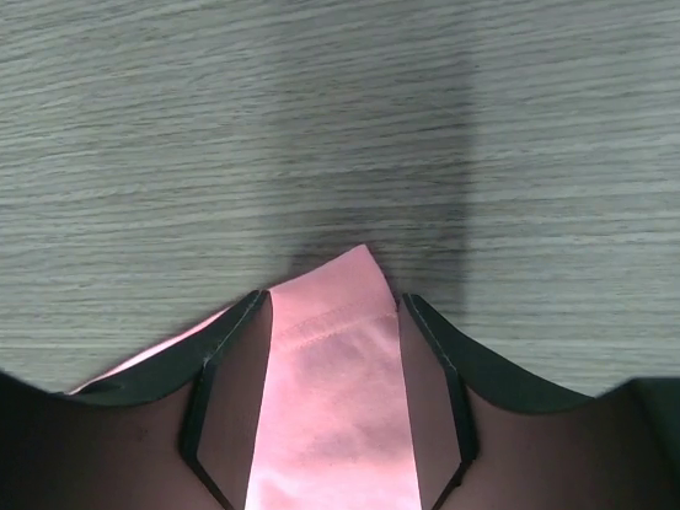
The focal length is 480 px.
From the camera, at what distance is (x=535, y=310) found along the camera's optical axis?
5.68 inches

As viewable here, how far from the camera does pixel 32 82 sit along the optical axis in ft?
0.517

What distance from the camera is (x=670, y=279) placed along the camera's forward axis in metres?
0.132

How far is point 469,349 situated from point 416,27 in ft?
0.277

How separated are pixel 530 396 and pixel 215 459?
0.179ft

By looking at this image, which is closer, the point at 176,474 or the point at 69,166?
the point at 176,474

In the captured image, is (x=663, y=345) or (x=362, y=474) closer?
(x=663, y=345)

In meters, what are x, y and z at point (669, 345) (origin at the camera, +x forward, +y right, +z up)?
(0.139, 0.096, -0.026)

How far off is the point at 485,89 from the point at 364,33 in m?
0.036

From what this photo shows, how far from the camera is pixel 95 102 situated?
0.507ft

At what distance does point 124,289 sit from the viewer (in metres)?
0.178

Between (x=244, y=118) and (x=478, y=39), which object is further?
(x=244, y=118)

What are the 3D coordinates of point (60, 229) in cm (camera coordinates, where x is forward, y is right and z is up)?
(17.6, -10.3, 1.0)

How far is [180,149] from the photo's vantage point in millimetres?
153

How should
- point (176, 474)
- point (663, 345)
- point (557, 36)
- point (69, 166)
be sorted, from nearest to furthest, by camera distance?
point (176, 474) < point (557, 36) < point (663, 345) < point (69, 166)

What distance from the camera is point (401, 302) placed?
140mm

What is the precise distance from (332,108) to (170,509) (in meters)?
0.106

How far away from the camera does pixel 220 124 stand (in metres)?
0.147

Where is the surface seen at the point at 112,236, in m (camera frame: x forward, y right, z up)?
(0.171, -0.081, 0.007)

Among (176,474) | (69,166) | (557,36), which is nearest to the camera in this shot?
(176,474)

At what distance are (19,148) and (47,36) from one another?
4.1 cm

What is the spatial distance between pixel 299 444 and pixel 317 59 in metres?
0.137

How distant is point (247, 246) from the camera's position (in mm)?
160
